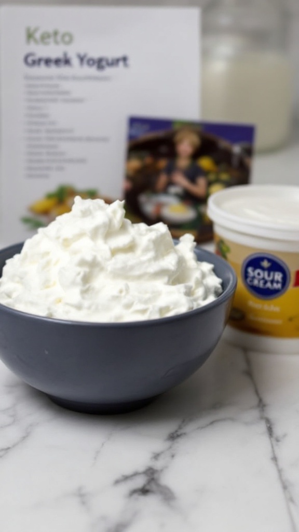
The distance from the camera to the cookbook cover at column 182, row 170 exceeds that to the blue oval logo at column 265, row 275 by 0.217 m.
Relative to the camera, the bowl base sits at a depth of 0.772 m.
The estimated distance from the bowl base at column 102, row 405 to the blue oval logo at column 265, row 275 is 0.172 m.
